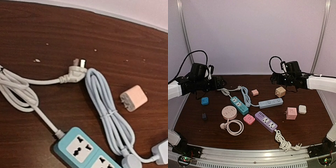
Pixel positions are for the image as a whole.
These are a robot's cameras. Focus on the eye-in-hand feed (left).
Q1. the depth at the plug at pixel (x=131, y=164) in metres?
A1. Roughly 0.297m.

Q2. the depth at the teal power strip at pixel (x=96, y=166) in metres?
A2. Roughly 0.280m.

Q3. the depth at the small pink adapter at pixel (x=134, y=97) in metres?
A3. Roughly 0.371m.

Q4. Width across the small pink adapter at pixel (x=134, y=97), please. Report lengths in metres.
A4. Roughly 0.051m.

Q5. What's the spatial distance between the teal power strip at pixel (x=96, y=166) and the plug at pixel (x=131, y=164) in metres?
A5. Roughly 0.062m.

